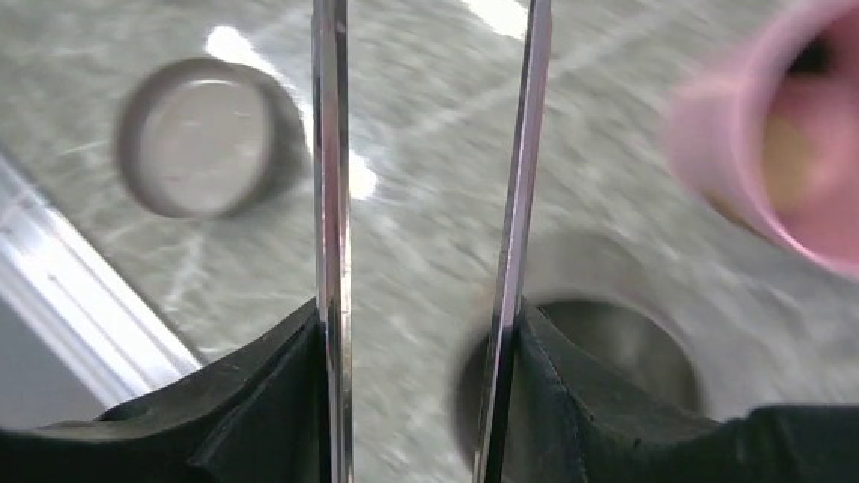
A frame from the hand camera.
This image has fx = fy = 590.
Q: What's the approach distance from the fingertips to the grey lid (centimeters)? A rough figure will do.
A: 23 cm.
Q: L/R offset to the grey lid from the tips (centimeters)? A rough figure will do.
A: Left: 17 cm.
